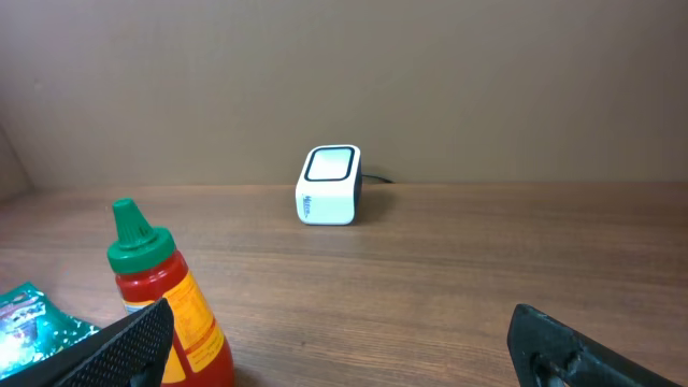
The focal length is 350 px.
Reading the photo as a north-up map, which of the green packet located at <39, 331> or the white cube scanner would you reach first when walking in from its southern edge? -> the green packet
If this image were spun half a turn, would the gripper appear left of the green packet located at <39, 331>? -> yes
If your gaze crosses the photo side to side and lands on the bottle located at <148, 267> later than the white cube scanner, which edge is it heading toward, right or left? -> left
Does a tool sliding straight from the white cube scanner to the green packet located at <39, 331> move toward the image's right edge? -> no
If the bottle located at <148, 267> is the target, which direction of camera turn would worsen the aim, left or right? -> right
